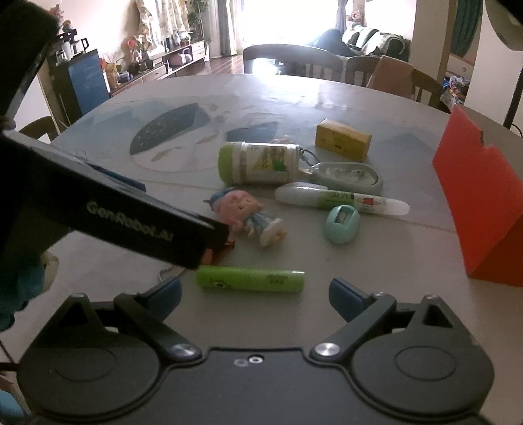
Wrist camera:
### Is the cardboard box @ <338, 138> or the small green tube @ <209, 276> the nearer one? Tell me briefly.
Looks like the small green tube.

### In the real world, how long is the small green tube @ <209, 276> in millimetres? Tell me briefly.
Somewhere around 73mm.

